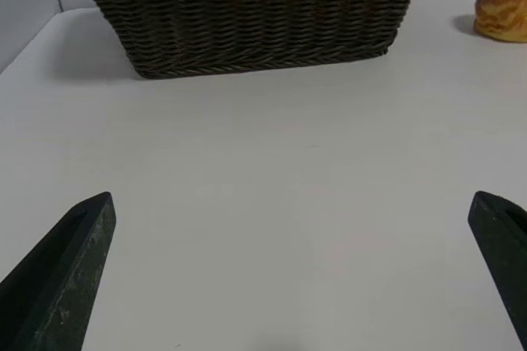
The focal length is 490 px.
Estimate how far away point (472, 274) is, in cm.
24.2
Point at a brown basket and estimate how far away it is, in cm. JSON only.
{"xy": [219, 8], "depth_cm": 37.6}
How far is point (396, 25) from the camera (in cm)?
40.8
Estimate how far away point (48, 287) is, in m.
0.085
